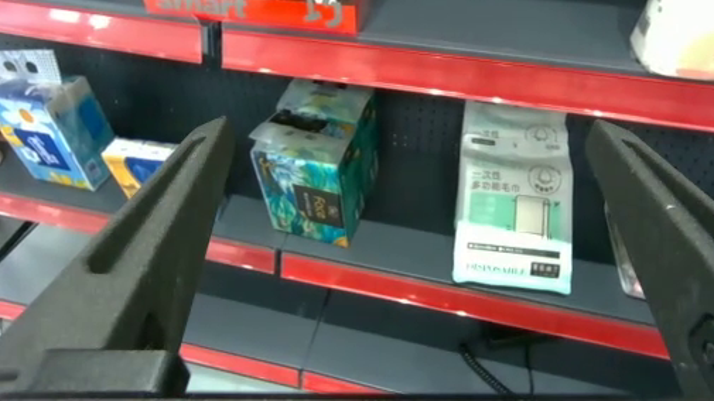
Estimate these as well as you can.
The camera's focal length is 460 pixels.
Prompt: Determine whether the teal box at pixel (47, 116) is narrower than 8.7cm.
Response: nope

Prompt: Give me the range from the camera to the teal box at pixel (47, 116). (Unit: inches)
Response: 26.6in

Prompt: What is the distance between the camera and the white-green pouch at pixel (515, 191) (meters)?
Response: 0.687m

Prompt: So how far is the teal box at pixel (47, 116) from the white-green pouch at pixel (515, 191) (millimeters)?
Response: 700mm

